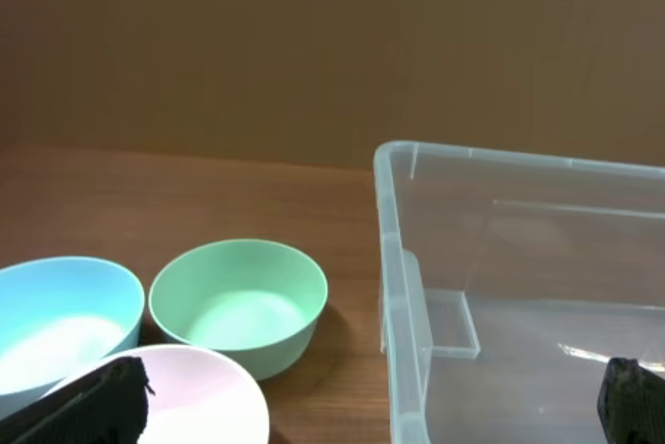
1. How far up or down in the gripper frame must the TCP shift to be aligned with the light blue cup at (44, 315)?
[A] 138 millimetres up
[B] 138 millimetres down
[B] 138 millimetres down
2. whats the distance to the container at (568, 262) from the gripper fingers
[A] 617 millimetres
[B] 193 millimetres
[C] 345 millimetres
[C] 345 millimetres
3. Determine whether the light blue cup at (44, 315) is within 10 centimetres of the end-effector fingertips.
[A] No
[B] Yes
[A] No
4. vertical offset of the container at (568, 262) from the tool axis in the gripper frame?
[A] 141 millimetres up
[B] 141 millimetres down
[B] 141 millimetres down
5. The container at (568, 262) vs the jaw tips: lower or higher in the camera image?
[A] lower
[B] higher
[B] higher
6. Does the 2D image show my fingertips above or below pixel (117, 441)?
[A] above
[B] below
[A] above
